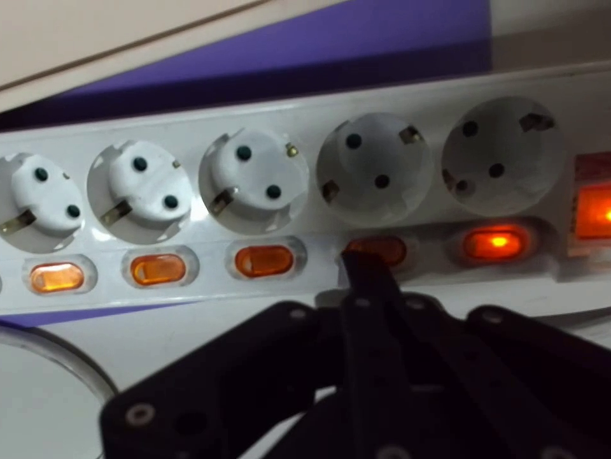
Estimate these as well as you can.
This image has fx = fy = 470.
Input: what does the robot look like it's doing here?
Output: It looks like the gripper is pressing, or about to press, one of the orange switches on the power strip.
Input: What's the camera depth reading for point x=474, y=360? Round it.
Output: Around 0.10 metres
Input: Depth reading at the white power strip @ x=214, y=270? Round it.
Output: Around 0.17 metres
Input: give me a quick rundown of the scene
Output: A white multi-socket power strip with orange rocker switches runs across the frame, lying on a white and purple surface. A black gripper reaches in from the bottom with its tip at one of the switches. The switch to the right of the tip and the larger one at the right edge are glowing, and part of a round, rimmed white object shows at lower left.
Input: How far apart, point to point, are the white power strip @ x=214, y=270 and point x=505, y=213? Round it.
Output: Around 0.10 metres
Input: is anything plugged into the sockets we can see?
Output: No, they're all empty.
